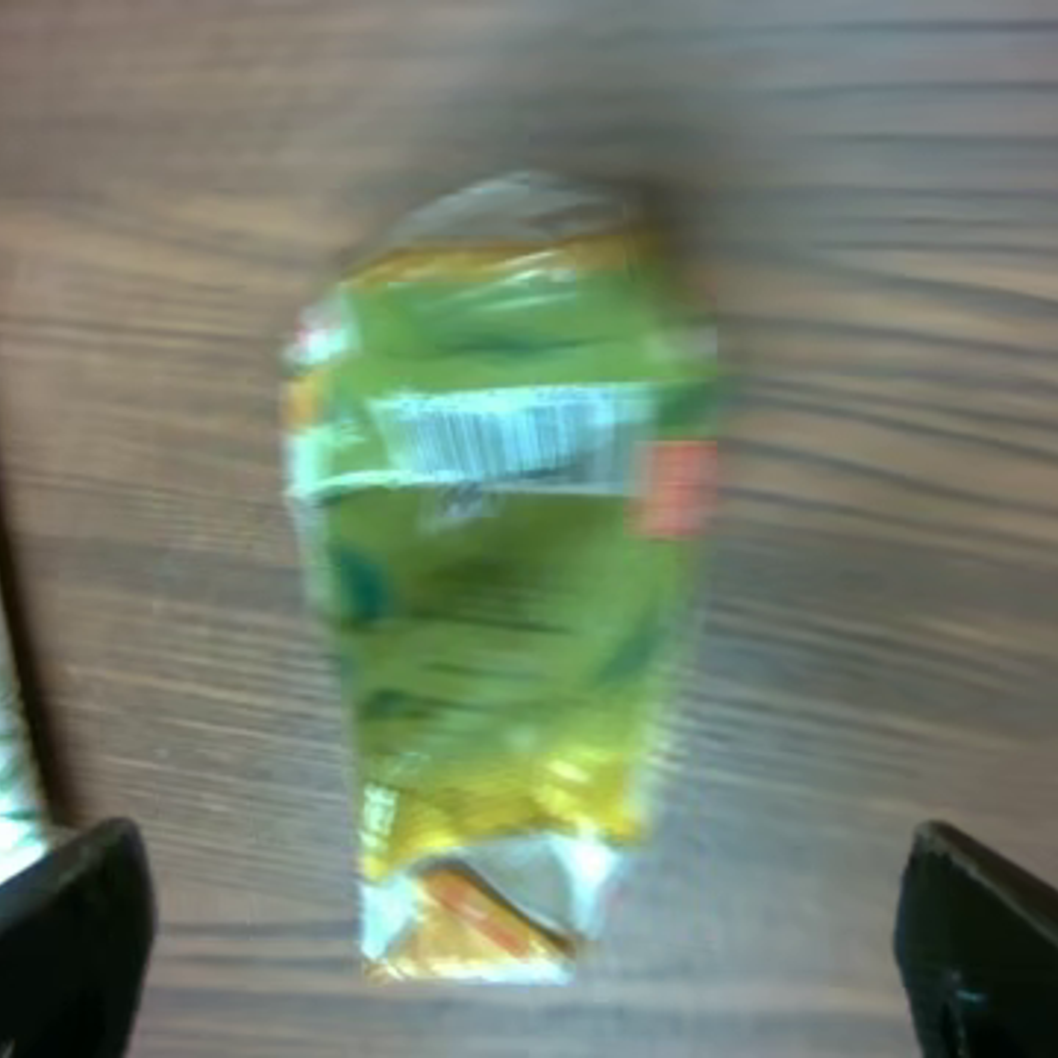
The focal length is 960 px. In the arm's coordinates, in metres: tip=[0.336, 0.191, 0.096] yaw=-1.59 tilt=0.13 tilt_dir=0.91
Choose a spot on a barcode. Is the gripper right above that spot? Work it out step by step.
Barcode: at (524, 439)
Where the gripper would land: (561, 622)
Error right in the image ≈ -0.006 m
Error up in the image ≈ 0.029 m
Image right, in the arm's axes = (cos(yaw), sin(yaw)) = (cos(-1.59), sin(-1.59)) = (-0.019, -1.000)
Image up, in the arm's axes = (-sin(yaw), cos(yaw)) = (1.000, -0.019)
Move = error right * image right + error up * image up = -0.006 * (-0.019, -1.000) + 0.029 * (1.000, -0.019) = (0.029, 0.005) m
New position = tip + move = (0.336, 0.191) + (0.029, 0.005) = (0.365, 0.196) m
Distance to move = sqrt(0.029^2 + 0.005^2) = 0.029 m
Lined up (within 0.02 m)? 0.029 >= 0.02, so no
